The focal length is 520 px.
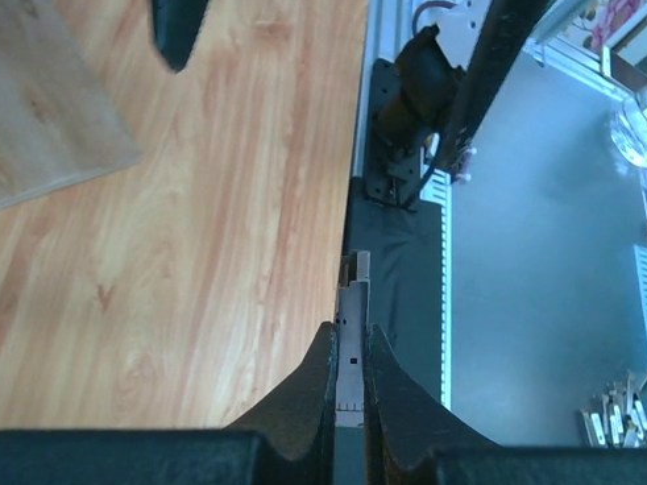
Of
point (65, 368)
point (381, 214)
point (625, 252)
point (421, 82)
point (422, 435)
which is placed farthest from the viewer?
point (625, 252)

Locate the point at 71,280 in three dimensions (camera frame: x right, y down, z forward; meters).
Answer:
(-0.199, 0.030, 0.417)

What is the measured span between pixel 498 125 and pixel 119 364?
565 mm

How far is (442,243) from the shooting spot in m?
0.585

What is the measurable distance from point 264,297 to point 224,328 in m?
0.048

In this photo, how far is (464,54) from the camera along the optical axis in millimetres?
456

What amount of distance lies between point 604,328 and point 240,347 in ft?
1.597

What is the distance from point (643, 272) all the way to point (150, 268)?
2.263 feet

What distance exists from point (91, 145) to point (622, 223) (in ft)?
2.352

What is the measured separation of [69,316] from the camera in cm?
40.6

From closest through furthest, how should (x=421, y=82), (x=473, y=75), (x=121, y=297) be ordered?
(x=473, y=75), (x=121, y=297), (x=421, y=82)

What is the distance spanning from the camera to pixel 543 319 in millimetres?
610

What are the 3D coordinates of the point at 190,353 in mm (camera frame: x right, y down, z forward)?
(-111, 93, 432)

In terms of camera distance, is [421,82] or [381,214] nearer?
[421,82]

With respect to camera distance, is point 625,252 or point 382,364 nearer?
point 382,364

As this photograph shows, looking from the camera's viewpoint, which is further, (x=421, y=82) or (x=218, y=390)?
(x=421, y=82)

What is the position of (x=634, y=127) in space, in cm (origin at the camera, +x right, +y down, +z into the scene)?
(49.8, -18.5, 80.0)

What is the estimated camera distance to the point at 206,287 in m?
0.459

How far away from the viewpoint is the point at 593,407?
0.593 metres

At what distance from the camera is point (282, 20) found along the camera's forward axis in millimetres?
615

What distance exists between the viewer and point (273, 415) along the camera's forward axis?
0.084 m

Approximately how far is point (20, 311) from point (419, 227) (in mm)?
390

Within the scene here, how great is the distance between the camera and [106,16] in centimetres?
51.9
